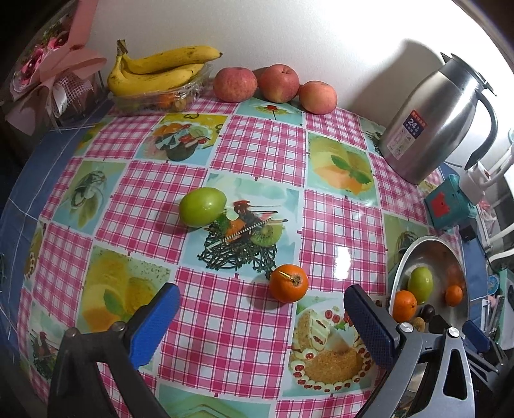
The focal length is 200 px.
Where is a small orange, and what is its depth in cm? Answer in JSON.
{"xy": [288, 279], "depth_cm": 16.7}
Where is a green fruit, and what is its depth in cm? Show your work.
Position in the image: (202, 205)
Endpoints: (190, 191), (213, 220)
Apparent size = √((213 - 190)² + (220 - 191)²) = 37 px
True size ≈ 3.7 cm
Depth = focal length × true size / apparent size = 200 × 3.7 / 37 = 20.0 cm
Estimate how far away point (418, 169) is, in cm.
26.5
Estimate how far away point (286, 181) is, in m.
0.245
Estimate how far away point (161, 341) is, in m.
0.154
